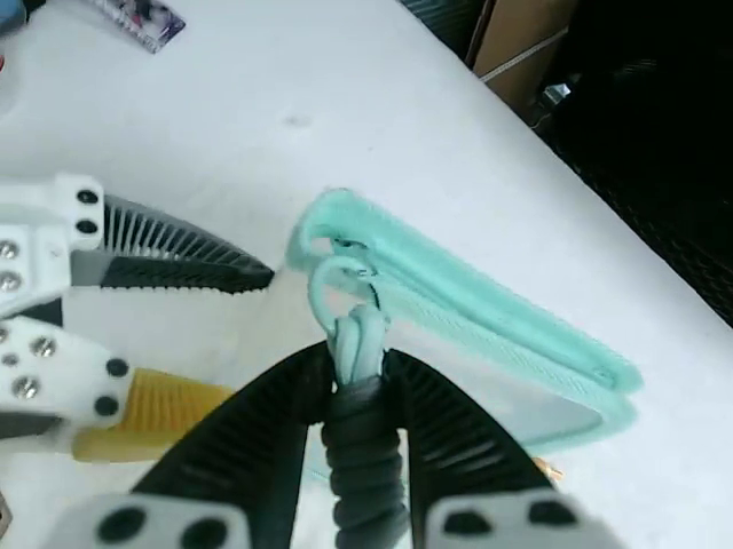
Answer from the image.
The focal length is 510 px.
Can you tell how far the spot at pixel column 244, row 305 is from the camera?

357 millimetres

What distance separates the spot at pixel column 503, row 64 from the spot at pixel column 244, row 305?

1135 millimetres

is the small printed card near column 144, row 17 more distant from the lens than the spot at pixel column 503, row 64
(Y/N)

N

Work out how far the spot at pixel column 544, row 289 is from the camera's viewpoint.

428 millimetres

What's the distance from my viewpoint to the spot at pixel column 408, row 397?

113 millimetres

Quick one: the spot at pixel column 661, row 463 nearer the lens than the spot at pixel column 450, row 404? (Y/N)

N

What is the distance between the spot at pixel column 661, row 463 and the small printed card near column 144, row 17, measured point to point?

550 millimetres

